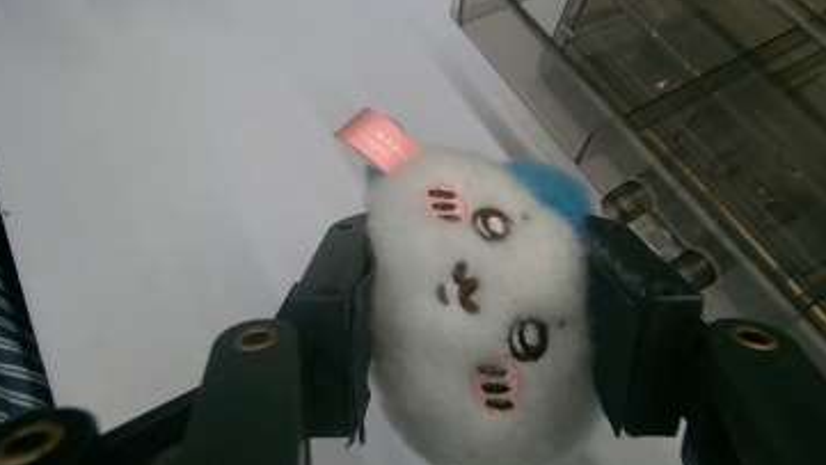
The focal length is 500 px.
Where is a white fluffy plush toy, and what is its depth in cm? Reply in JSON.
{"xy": [479, 340], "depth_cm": 7.3}
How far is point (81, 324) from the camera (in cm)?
18.5
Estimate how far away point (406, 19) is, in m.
0.286
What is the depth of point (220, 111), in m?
0.240
